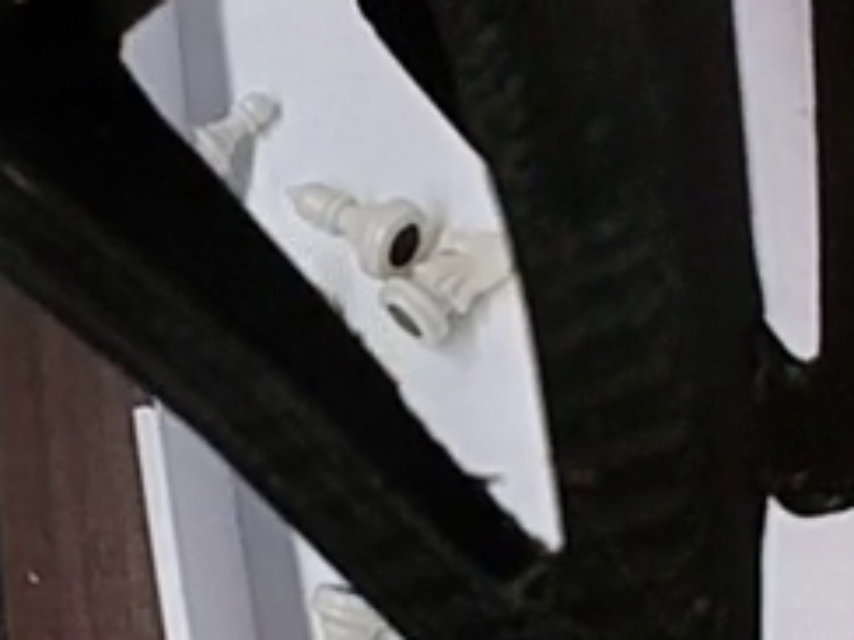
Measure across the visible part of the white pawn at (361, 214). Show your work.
True span: about 3.1 cm
Edges: (321, 182), (419, 262)
Span in pixels = sqrt((419 - 321)^2 + (262 - 182)^2) = 127 px
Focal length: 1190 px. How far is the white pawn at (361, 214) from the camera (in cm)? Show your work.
Depth = focal length * true span / span in pixels = 1190 * 3.1 / 127 = 29.0 cm
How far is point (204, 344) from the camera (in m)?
0.072
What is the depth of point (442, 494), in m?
0.073
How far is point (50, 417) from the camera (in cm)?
29.0
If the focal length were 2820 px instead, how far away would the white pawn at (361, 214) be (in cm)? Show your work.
Depth = focal length * true span / span in pixels = 2820 * 3.1 / 127 = 68.8 cm
